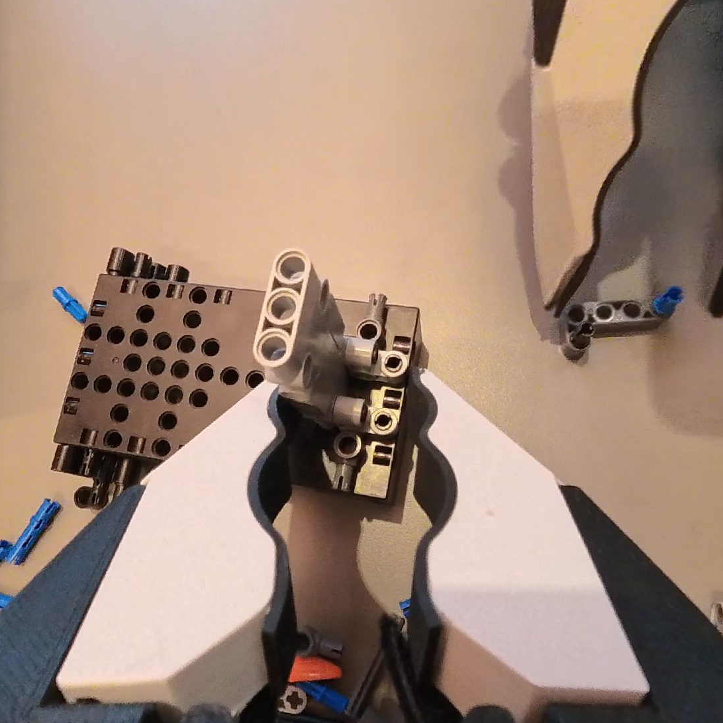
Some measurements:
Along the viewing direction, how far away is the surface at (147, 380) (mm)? Looks like 161mm.
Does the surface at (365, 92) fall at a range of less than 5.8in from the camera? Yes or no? no
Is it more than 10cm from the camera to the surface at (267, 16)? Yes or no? yes
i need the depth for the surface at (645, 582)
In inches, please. That's 2.8in.
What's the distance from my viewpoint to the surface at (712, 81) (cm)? It's about 19.6cm away.
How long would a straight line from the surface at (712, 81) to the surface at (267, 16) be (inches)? I'd say 6.5in.
